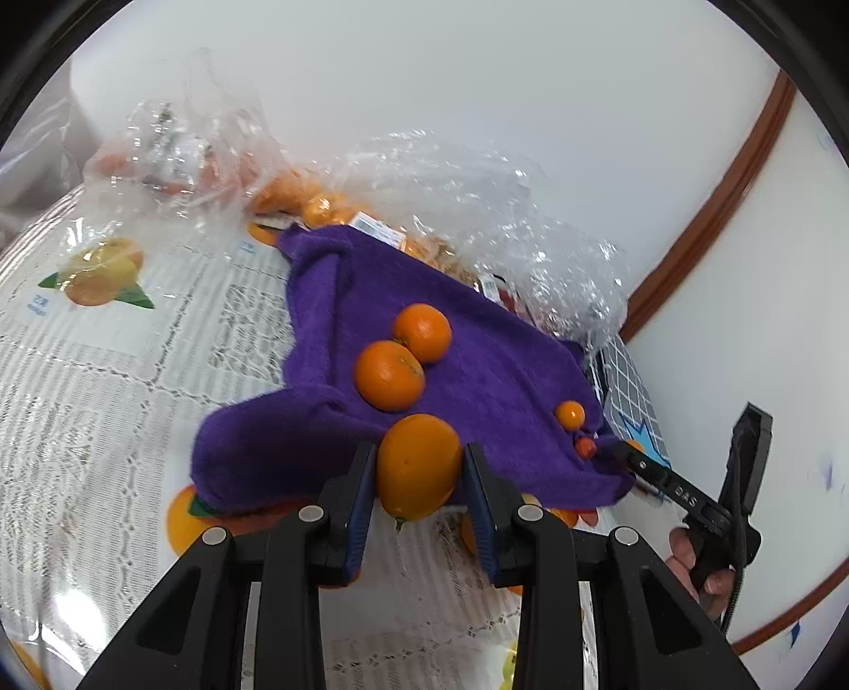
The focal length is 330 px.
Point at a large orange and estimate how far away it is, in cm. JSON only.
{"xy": [387, 372], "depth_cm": 17.3}
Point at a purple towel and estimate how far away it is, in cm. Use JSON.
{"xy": [269, 449], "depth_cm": 11.0}
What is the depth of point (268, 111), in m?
0.268
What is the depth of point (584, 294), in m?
0.412
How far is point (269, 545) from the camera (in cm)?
6.3
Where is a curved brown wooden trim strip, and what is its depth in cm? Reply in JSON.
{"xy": [670, 264], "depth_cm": 57.5}
